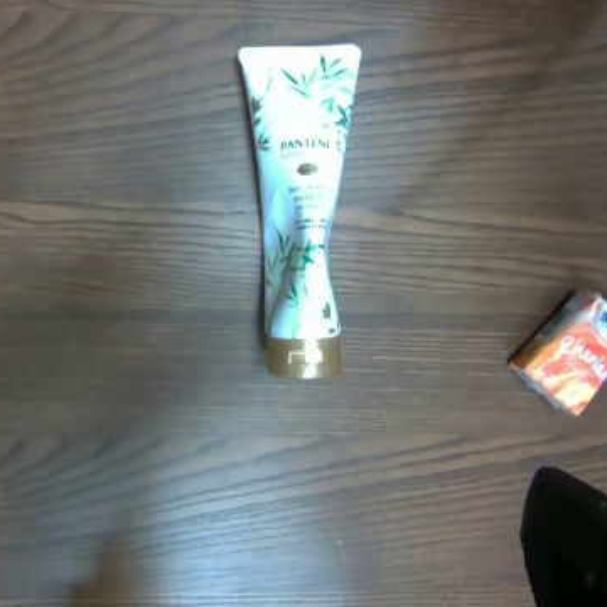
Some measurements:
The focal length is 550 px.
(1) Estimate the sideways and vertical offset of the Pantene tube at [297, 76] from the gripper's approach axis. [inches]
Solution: right: 1.8 in; up: 2.0 in
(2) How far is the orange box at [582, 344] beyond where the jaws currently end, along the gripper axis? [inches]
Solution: 9.5 in
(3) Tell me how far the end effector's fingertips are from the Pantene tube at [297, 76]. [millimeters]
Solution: 310 mm
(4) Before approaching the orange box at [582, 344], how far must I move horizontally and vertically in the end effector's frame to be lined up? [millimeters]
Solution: right: 237 mm; down: 110 mm
